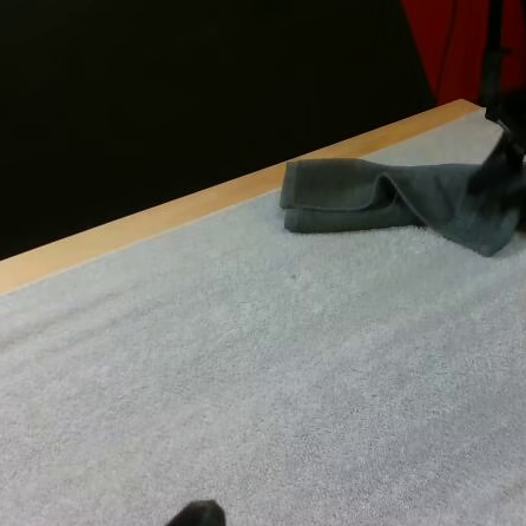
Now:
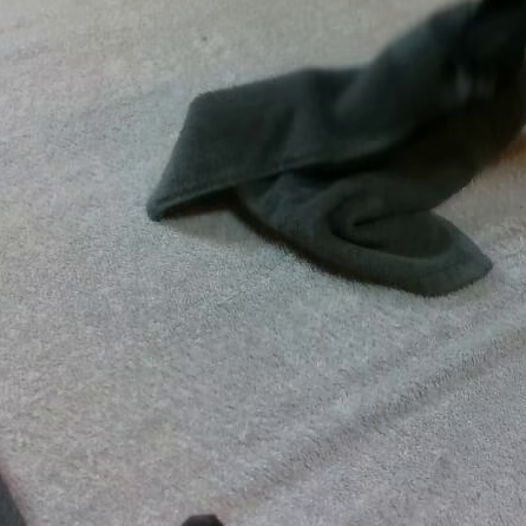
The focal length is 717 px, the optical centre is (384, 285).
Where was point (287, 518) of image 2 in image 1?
out of view
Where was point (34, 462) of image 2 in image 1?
out of view
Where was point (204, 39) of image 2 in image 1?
[293, 277]
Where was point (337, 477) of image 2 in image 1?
out of view
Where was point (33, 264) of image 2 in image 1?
[154, 511]
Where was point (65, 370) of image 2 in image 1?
out of view
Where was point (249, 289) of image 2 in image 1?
[351, 516]
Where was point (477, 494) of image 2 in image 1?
out of view
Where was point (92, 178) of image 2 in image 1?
[203, 420]
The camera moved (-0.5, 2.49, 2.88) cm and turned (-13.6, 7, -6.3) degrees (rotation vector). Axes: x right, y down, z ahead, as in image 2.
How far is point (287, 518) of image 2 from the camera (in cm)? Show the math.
Match in image 1: out of view, so can't triangulate
Depth ~ 32.7 cm
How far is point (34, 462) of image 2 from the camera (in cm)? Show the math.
Match in image 1: out of view, so can't triangulate
Depth ~ 32.7 cm
